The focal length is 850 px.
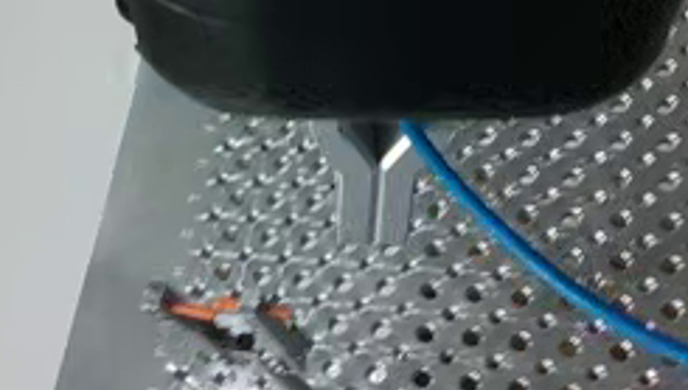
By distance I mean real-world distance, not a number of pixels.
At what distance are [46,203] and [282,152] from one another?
13.5cm

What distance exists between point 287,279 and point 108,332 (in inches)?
3.59

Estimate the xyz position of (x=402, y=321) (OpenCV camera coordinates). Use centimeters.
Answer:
(2.6, 5.6, 38.4)

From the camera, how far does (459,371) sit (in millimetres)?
371

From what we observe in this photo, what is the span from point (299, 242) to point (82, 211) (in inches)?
5.00

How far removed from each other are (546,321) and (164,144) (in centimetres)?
21.3

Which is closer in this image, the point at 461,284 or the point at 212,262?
the point at 461,284

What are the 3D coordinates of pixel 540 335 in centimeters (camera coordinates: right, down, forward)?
(8.4, 6.0, 37.1)

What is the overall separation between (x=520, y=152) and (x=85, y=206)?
22.9 centimetres

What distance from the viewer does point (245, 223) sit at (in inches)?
16.57

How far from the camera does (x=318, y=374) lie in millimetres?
381

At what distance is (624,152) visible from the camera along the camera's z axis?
39.9cm

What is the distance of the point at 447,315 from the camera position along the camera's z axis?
0.384 m

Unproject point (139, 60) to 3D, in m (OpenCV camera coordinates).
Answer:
(-0.119, -0.078, 0.489)

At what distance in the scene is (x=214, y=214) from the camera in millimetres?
428

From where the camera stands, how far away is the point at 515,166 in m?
0.406

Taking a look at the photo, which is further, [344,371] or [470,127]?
[470,127]

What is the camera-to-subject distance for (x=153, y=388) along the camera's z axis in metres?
0.394

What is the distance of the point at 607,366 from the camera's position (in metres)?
0.360

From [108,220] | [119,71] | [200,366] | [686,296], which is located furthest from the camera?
[119,71]

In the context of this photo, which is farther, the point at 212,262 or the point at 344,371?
the point at 212,262

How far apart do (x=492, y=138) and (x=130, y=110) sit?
19.5 centimetres

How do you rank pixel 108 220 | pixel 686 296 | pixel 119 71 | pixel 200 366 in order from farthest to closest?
pixel 119 71
pixel 108 220
pixel 200 366
pixel 686 296
